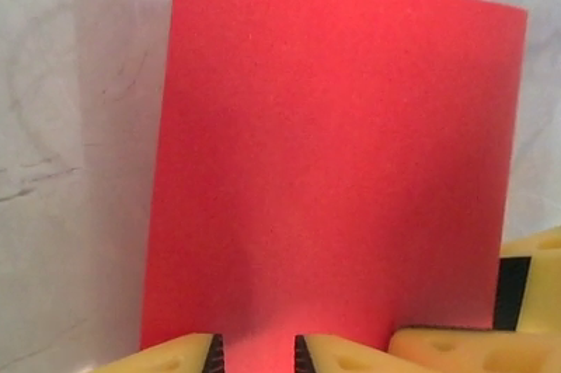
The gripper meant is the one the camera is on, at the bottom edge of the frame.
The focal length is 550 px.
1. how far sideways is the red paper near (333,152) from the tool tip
right 0.6 in
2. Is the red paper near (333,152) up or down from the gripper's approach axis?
up
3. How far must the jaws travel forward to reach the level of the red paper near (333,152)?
1.3 in
